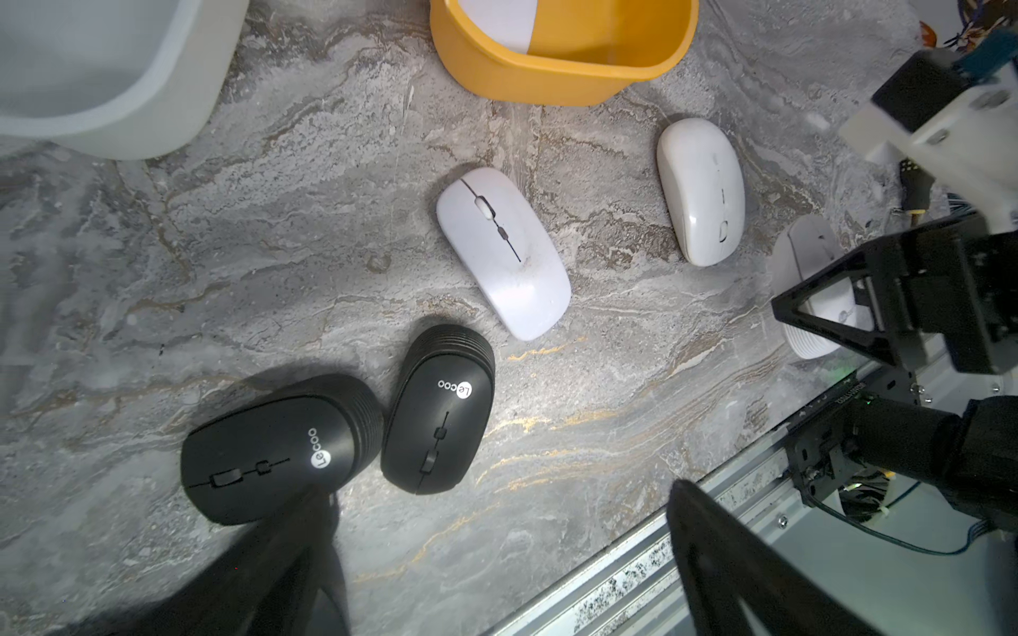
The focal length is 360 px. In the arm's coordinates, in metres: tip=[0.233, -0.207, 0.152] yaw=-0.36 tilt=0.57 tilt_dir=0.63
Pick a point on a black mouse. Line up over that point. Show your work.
Black mouse: at (440, 414)
Going straight down, the gripper lands at: (436, 400)
Error right in the picture ≈ 0.002 m
Error up in the picture ≈ -0.008 m
Picture right, in the arm's axes = (cos(yaw), sin(yaw)) = (cos(-0.36), sin(-0.36)) = (0.936, -0.352)
Picture up, in the arm's axes = (-sin(yaw), cos(yaw)) = (0.352, 0.936)
Move = error right × picture right + error up × picture up = 0.002 × (0.936, -0.352) + (-0.008) × (0.352, 0.936) = (-0.001, -0.008) m
New position = tip + move = (0.233, -0.207) + (-0.001, -0.008) = (0.232, -0.215) m
Distance to move = √((-0.001)² + (-0.008)²) = 0.008 m
Lined up before the move (within 0.02 m)? 0.008 < 0.02, so yes
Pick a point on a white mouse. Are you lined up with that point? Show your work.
White mouse: at (493, 228)
Going straight down, the gripper lands at: (436, 400)
Error right in the picture ≈ 0.035 m
Error up in the picture ≈ 0.094 m
Picture right, in the arm's axes = (cos(yaw), sin(yaw)) = (cos(-0.36), sin(-0.36)) = (0.936, -0.352)
Picture up, in the arm's axes = (-sin(yaw), cos(yaw)) = (0.352, 0.936)
Move = error right × picture right + error up × picture up = 0.035 × (0.936, -0.352) + 0.094 × (0.352, 0.936) = (0.066, 0.076) m
New position = tip + move = (0.233, -0.207) + (0.066, 0.076) = (0.299, -0.131) m
Distance to move = √(0.066² + 0.076²) = 0.101 m
Lined up (within 0.02 m)? 0.101 ≥ 0.02, so no
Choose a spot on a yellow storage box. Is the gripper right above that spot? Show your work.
Yellow storage box: at (602, 45)
Going straight down, the gripper lands at: (436, 400)
Error right in the picture ≈ 0.127 m
Error up in the picture ≈ 0.234 m
Picture right, in the arm's axes = (cos(yaw), sin(yaw)) = (cos(-0.36), sin(-0.36)) = (0.936, -0.352)
Picture up, in the arm's axes = (-sin(yaw), cos(yaw)) = (0.352, 0.936)
Move = error right × picture right + error up × picture up = 0.127 × (0.936, -0.352) + 0.234 × (0.352, 0.936) = (0.201, 0.174) m
New position = tip + move = (0.233, -0.207) + (0.201, 0.174) = (0.434, -0.033) m
Distance to move = √(0.201² + 0.174²) = 0.266 m
Lined up (within 0.02 m)? 0.266 ≥ 0.02, so no
